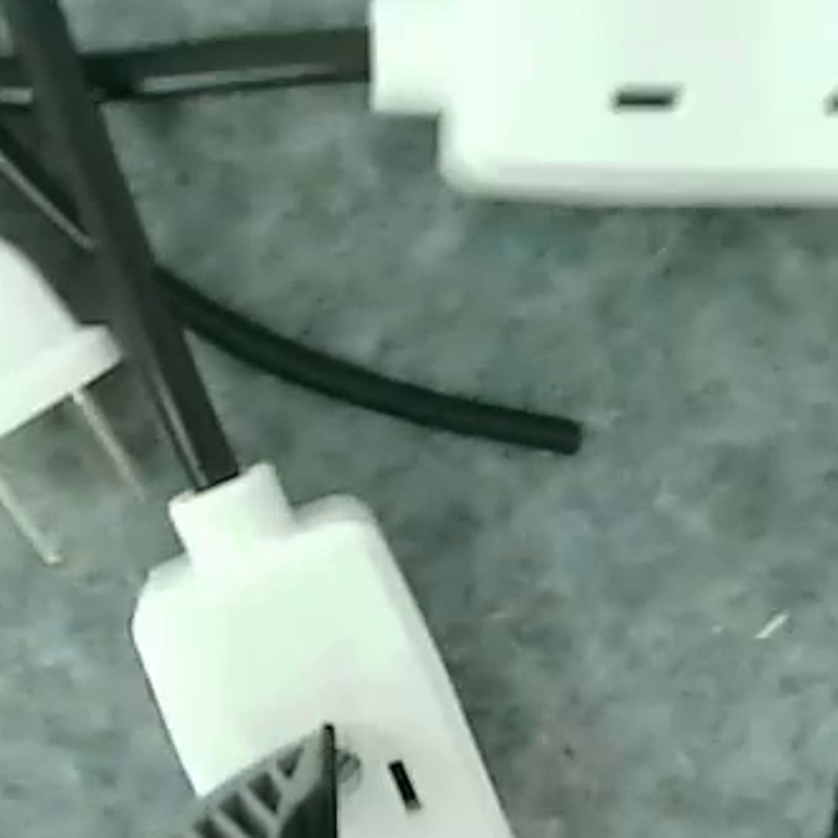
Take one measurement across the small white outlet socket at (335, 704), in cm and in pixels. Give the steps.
True size ≈ 3.1 cm
Edge pixels: (182, 769), (442, 660)
Apparent size = √((442 - 182)² + (769 - 660)²) = 282 px
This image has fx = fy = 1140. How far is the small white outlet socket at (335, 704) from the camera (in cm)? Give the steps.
Depth = focal length · true size / apparent size = 1140 · 3.1 / 282 = 12.5 cm
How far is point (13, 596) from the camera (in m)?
0.13
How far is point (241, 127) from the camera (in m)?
0.13
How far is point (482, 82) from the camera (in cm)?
11.2
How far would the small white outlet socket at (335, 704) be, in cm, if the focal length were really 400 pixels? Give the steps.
Depth = focal length · true size / apparent size = 400 · 3.1 / 282 = 4.4 cm
